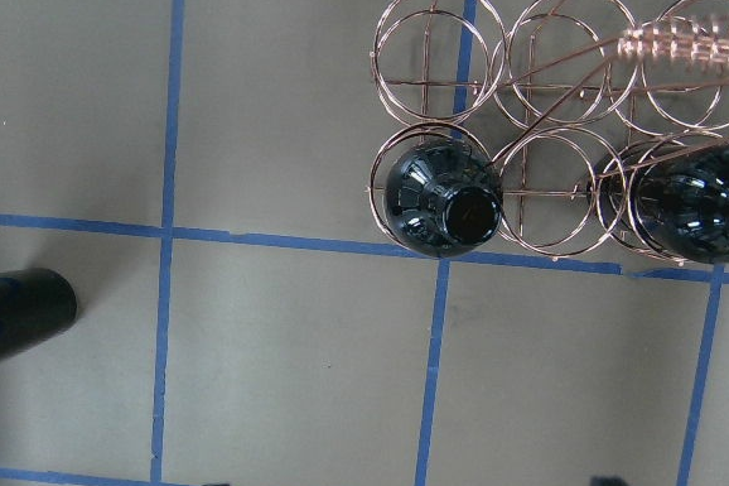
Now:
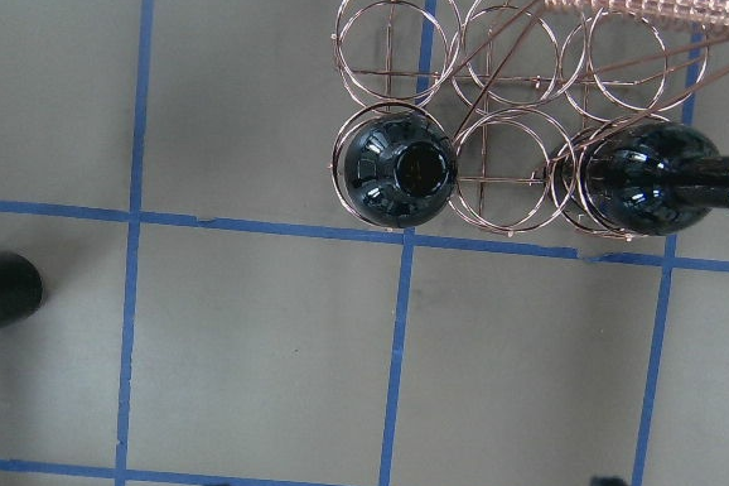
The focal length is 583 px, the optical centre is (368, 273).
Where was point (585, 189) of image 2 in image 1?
[636, 211]
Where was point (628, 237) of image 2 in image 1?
[680, 262]
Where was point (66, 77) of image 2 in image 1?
[96, 91]
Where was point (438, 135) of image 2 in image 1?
[482, 161]
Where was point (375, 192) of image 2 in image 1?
[415, 222]
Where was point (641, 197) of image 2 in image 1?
[698, 225]
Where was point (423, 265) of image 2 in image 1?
[459, 281]
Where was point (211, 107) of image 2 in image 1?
[242, 121]
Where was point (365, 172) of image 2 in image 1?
[407, 201]
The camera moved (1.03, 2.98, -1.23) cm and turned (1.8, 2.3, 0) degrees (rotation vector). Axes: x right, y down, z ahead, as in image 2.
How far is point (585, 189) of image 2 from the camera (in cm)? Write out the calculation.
Match in image 1: (636, 211)
Lens distortion: small
With the camera's turn undone = (636, 211) rotated by (-1.8, -2.3, 0) degrees = (607, 230)
Shift in y = 230 - 189 = 41 px
Pixels from centre = 230 - 273 = -43 px
Depth = (focal length · move down - pixels from centre · move ahead) / shift = (583 · 2.98 - (-43) · (-1.23)) / 41 = (1737.34 - 52.89) / 41 = 1684.45 / 41 = 41.1 cm
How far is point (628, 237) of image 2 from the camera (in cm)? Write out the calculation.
Match in image 1: (680, 262)
Lens distortion: small
With the camera's turn undone = (680, 262) rotated by (-1.8, -2.3, 0) degrees = (650, 280)
Shift in y = 280 - 237 = 43 px
Pixels from centre = 280 - 273 = 7 px
Depth = (focal length · move down - pixels from centre · move ahead) / shift = (583 · 2.98 - 7 · (-1.23)) / 43 = (1737.34 - (-8.61)) / 43 = 1745.95 / 43 = 40.6 cm
